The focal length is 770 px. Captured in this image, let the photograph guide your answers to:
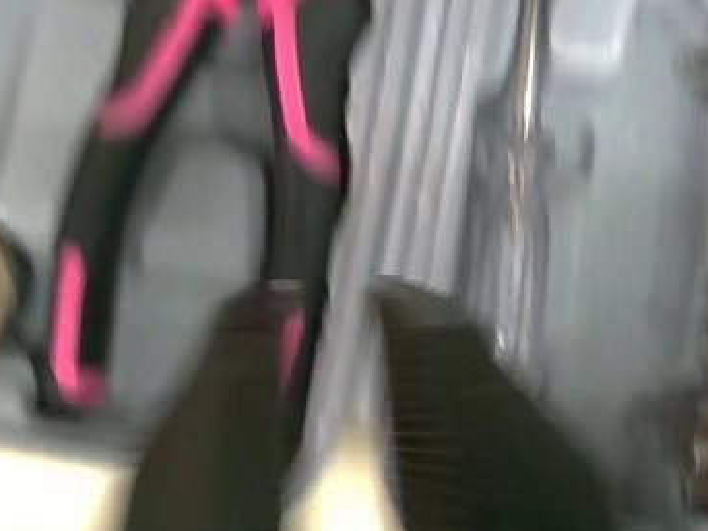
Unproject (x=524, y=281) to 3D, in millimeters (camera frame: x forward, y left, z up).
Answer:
(161, -35, -3)

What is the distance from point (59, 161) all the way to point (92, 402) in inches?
1.93

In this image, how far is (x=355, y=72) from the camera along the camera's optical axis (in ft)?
0.501

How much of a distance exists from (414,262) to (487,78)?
1.65 inches

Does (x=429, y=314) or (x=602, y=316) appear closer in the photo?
(x=429, y=314)

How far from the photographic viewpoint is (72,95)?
0.491 feet

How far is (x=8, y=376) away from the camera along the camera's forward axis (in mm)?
144

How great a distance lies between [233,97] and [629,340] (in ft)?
0.316

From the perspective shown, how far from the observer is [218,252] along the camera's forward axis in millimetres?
153

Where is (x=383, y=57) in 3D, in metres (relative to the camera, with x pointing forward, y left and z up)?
(0.151, -0.006, 0.042)

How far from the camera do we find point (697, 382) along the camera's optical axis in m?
0.161

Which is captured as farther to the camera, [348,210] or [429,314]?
[348,210]

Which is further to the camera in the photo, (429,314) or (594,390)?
(594,390)

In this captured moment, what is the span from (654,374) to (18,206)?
13.5 centimetres

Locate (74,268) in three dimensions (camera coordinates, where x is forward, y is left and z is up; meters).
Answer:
(0.143, 0.054, -0.001)

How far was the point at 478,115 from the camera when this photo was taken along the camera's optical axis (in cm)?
15.9

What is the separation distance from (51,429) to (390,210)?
3.09 inches

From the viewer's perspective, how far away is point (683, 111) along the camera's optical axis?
16.8cm

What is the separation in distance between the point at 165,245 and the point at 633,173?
0.325ft

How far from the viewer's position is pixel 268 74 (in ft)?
0.503

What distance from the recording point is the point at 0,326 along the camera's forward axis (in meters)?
0.143
